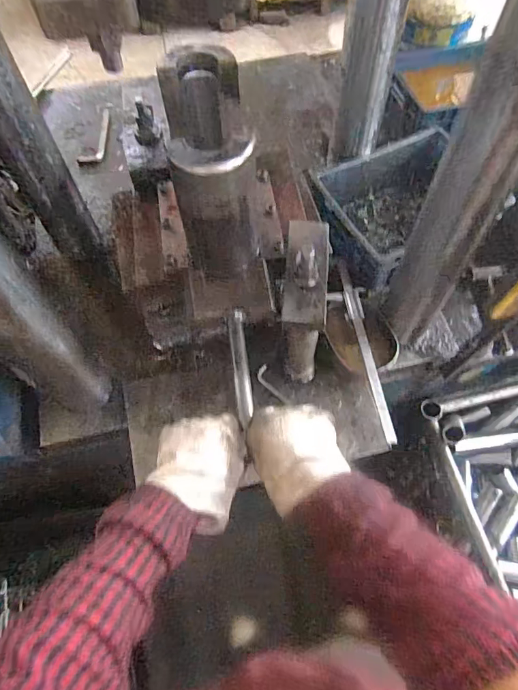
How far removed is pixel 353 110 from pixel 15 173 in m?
0.693

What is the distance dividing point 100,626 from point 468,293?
3.195 feet

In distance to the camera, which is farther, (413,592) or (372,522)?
(372,522)

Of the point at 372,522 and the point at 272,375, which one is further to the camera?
the point at 272,375

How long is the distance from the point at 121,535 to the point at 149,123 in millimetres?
783

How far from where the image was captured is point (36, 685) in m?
0.293

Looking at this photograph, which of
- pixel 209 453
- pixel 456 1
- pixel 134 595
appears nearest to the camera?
pixel 134 595

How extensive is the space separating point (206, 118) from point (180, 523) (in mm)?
641

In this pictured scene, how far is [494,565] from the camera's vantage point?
2.836 ft

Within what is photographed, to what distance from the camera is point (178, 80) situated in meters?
0.681

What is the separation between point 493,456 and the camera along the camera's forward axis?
1087 mm

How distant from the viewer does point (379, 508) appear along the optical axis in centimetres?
42.0

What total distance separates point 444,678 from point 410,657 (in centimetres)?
3.3

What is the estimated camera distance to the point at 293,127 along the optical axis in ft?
4.425

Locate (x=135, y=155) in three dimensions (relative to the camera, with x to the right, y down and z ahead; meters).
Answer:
(-0.237, -0.360, 0.878)

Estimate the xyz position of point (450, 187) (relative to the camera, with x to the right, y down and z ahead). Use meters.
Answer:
(0.269, -0.215, 0.614)

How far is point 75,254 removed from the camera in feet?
3.442

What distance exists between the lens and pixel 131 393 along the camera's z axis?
33.59 inches

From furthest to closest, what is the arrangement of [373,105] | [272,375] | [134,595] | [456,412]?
[456,412] → [373,105] → [272,375] → [134,595]

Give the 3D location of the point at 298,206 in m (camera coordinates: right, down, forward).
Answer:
(0.079, -0.262, 0.853)

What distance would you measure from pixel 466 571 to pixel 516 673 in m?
0.082

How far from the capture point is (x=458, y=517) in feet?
3.121

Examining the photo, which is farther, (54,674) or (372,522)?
(372,522)
